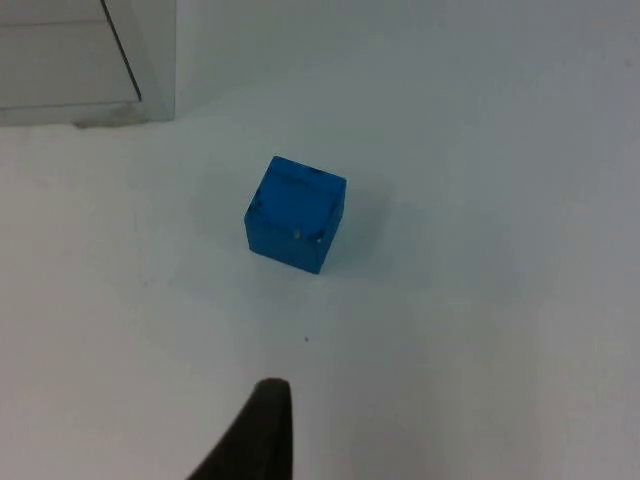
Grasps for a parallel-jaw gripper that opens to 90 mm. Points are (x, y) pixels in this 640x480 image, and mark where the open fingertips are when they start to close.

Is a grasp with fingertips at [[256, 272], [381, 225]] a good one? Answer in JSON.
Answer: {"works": false, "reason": "slips"}

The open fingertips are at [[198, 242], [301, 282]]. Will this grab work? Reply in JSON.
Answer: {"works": false, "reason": "slips"}

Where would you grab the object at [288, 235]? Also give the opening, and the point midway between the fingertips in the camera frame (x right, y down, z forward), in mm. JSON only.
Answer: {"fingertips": [[247, 202], [348, 238]], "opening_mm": 72, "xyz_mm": [-14, -25, 402]}

